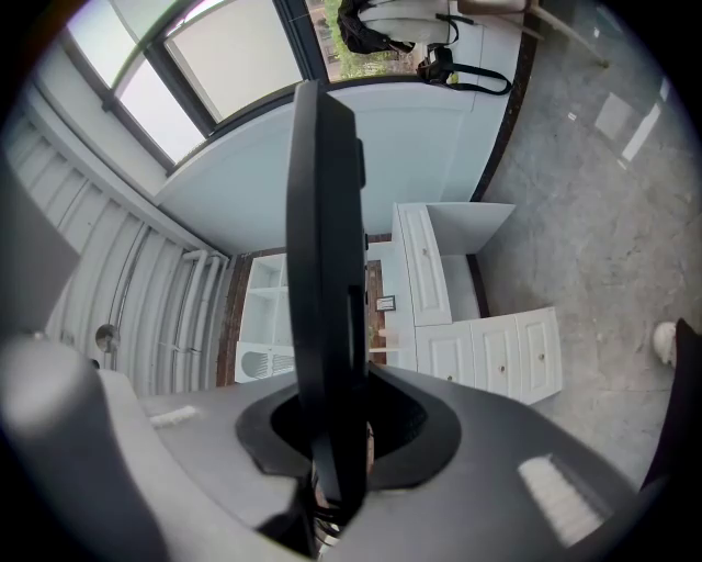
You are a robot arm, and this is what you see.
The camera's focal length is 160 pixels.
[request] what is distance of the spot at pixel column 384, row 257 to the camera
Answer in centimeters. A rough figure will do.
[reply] 126cm
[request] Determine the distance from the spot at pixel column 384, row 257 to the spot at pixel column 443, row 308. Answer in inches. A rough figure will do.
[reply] 30in
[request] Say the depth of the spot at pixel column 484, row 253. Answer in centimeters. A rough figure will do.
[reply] 105cm
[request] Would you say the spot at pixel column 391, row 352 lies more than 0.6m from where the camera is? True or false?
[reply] True
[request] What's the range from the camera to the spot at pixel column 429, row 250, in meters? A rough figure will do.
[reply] 0.64m
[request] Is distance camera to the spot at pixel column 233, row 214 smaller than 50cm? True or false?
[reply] False
